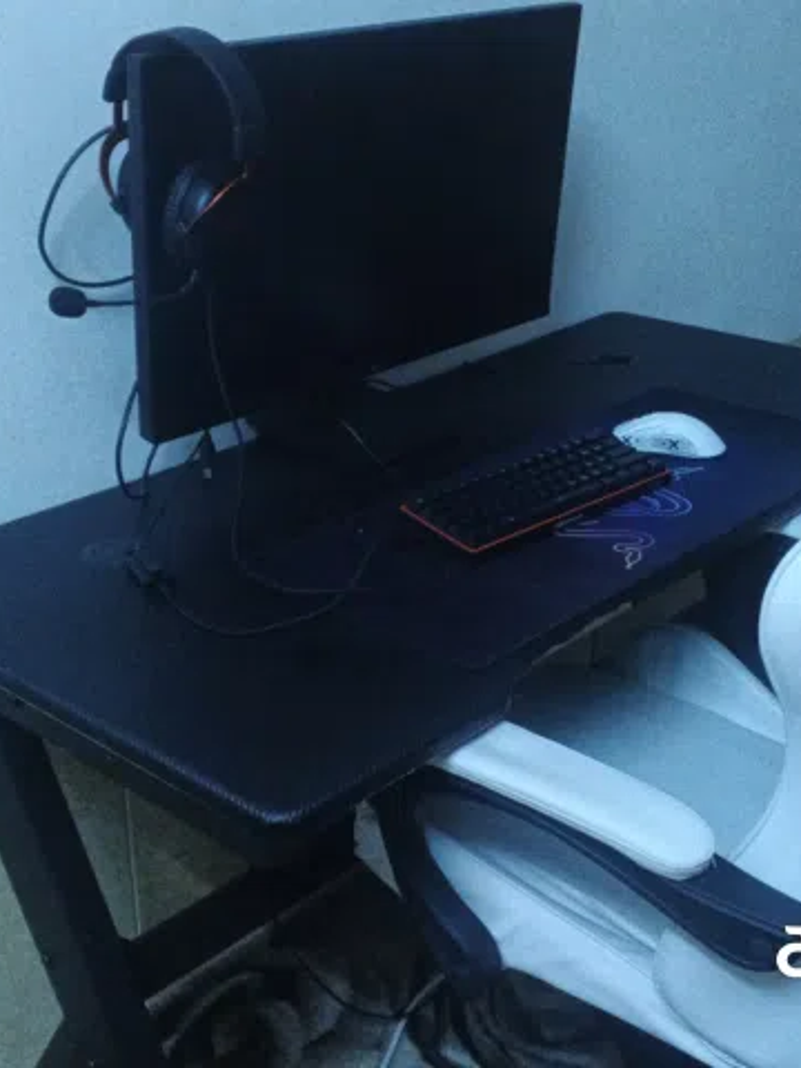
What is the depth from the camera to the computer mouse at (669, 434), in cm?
165.7
